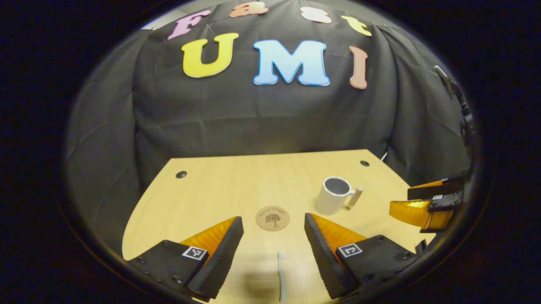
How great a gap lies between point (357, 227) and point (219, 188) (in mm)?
508

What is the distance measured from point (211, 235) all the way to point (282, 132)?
0.74 meters

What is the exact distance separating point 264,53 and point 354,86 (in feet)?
1.87

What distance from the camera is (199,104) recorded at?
26.84 inches

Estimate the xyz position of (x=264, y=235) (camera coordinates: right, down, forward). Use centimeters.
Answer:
(-1.8, 25.9, 31.4)

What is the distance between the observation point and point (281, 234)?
0.32 m

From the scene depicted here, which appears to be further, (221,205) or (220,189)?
(220,189)

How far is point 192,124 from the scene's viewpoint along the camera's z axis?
2.366ft

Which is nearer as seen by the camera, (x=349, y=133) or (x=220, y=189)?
(x=220, y=189)

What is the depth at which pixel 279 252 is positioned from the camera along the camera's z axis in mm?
261

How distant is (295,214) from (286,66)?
30.96 inches

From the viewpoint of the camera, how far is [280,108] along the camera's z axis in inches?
28.86

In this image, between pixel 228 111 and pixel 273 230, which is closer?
pixel 273 230

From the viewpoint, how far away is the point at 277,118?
29.71 inches

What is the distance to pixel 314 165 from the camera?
0.64 metres

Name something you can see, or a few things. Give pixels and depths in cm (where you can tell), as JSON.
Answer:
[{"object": "slim white plastic toothbrush", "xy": [281, 277]}, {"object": "pale wooden counter", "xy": [219, 186], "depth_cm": 49.3}, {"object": "round cork coaster", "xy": [272, 217], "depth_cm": 37.3}]

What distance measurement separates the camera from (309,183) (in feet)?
1.70

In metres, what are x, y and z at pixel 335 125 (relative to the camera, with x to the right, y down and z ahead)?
(0.404, -0.188, 0.777)
